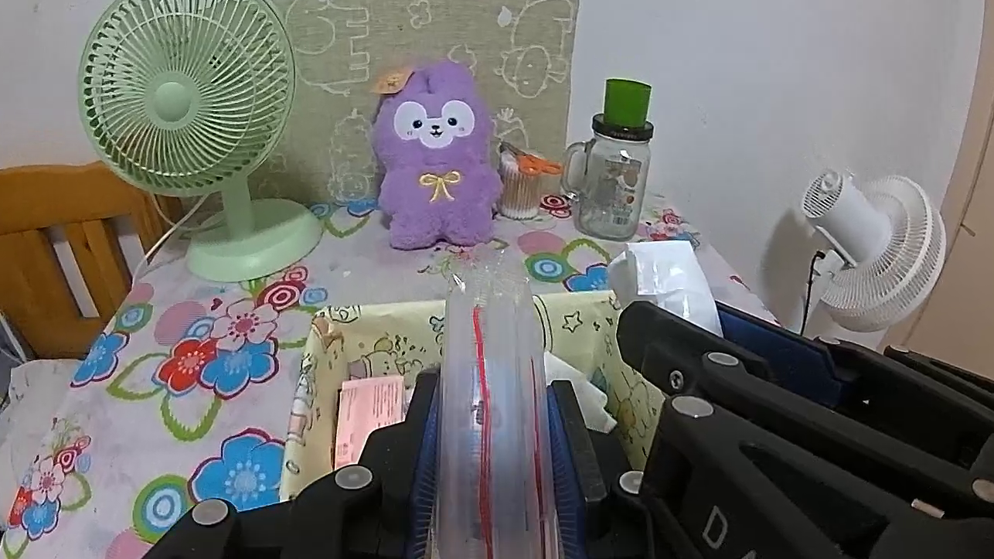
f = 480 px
Q: In 'from the camera, the purple plush toy is on the ___ of the white fan near x=882, y=230', which option is incorrect, left or right?
A: Right
Q: The white fan near x=882, y=230 sits toward which compass direction, west or east, if this photo was taken with the camera level and looking north?
A: East
Q: Which direction, right or left in the image, do you nudge the purple plush toy to move it farther from the green lid?
A: Left
Q: If a scanner read the photo column by column starting from the right, which would it reach first: the green lid or the green fan near x=186, y=80?
A: The green lid
Q: Suppose someone stood far beyond both objects, looking straight back toward the camera. Which would be farther from them, the green fan near x=186, y=80 or the green lid?
A: The green fan
